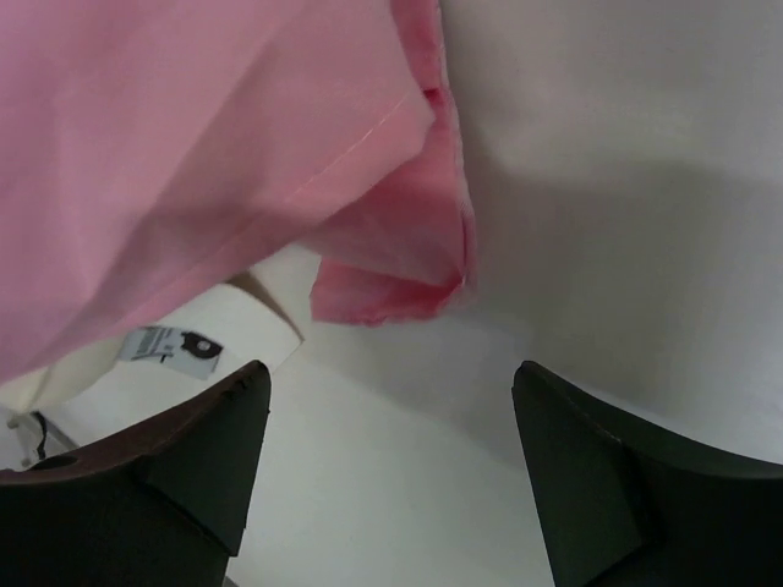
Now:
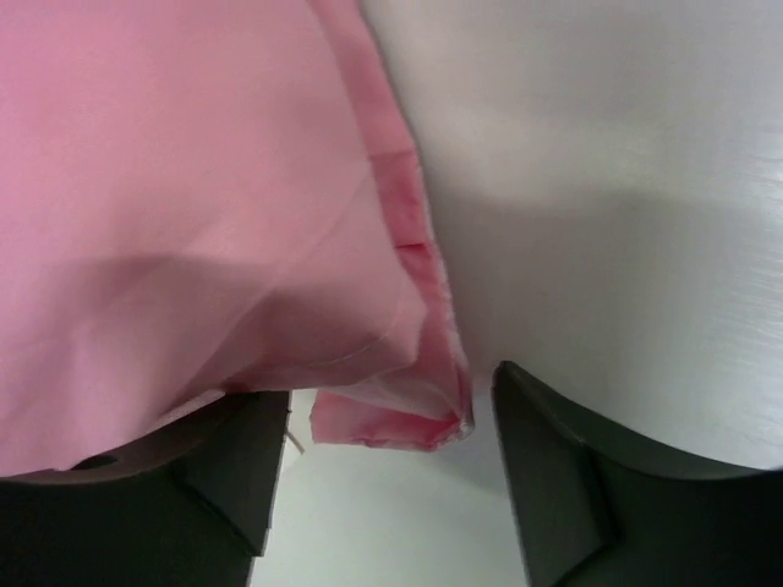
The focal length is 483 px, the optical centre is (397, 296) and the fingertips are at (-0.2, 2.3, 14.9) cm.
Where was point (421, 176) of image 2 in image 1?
[440, 21]
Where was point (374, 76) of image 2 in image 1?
out of view
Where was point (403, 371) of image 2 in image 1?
[407, 217]
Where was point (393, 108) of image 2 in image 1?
out of view
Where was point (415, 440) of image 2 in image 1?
[414, 313]
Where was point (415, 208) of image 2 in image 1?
[431, 51]
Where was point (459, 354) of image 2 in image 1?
[465, 202]
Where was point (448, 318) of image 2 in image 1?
[458, 164]
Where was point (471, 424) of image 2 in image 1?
[474, 290]
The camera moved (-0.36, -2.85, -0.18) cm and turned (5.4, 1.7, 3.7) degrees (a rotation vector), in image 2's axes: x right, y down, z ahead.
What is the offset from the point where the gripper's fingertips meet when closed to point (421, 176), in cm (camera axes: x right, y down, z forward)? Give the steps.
In image 1: (440, 21)
Lens distortion: small
With the camera's turn undone = (440, 21) rotated by (-5.4, -1.7, -3.7) degrees = (408, 77)
Shift in y = 77 - 176 = -99 px
Pixels from centre = 77 - 296 = -219 px
Depth = (focal length * move down - pixels from centre * move ahead) / shift = (483 * (-2.85) - (-219) * (-0.18)) / (-99) = (-1376.55 - 39.42) / (-99) = -1415.97 / (-99) = 14.3 cm
Right of the camera = (x - centre x) * depth / focal length = (421 - 397) * 14.3 / 483 = 0.7 cm
Down from the camera = (y - centre y) * depth / focal length = (176 - 296) * 14.3 / 483 = -3.6 cm
Offset = (right, down, depth) - fingertips = (0.7, -3.6, 14.3) - (-0.2, 2.3, 14.9) = (0.9, -5.9, -0.6) cm
Would closing now pinch that exact spot? no
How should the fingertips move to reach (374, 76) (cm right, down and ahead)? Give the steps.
In image 1: out of view, so can't triangulate
Estimated depth ≈ 13.0 cm
Right of the camera = (x - centre x) * depth / focal length = (374 - 397) * 13.0 / 483 = -0.6 cm
Down from the camera = (y - centre y) * depth / focal length = (76 - 296) * 13.0 / 483 = -5.9 cm
Offset = (right, down, depth) - fingertips = (-0.6, -5.9, 13.0) - (-0.2, 2.3, 14.9) = (-0.4, -8.2, -1.9) cm
Would closing now pinch that exact spot? no
